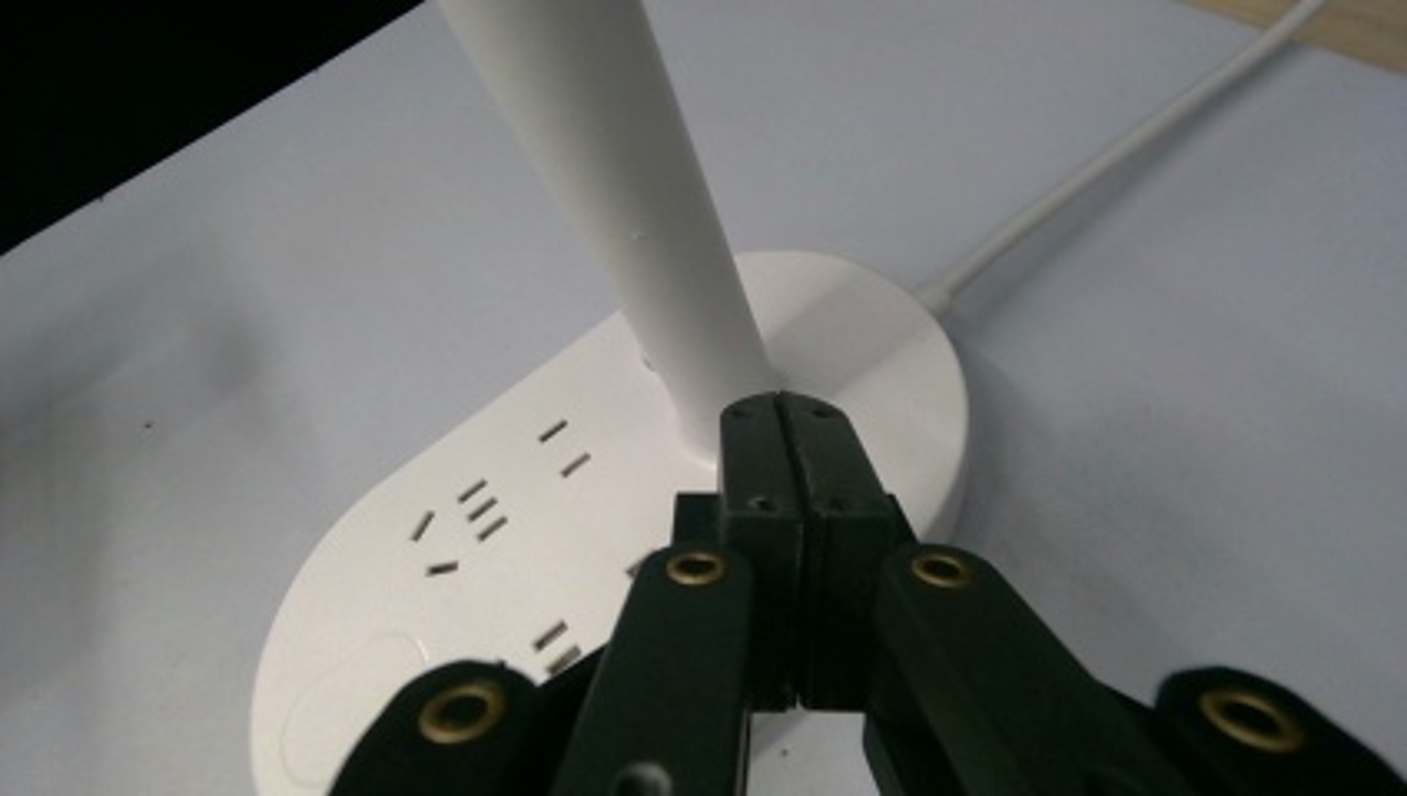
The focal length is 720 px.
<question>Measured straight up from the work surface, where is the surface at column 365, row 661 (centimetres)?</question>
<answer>3.1cm</answer>
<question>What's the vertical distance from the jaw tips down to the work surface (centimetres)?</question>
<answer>7.4cm</answer>
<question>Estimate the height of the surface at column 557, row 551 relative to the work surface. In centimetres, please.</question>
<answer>3.1cm</answer>
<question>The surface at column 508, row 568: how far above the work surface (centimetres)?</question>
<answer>3.1cm</answer>
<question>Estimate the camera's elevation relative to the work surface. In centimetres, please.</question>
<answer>17.2cm</answer>
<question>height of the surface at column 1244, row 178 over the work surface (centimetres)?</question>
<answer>0.0cm</answer>
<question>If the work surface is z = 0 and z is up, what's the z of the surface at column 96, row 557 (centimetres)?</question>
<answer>0.0cm</answer>
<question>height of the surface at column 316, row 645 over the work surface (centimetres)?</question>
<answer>3.1cm</answer>
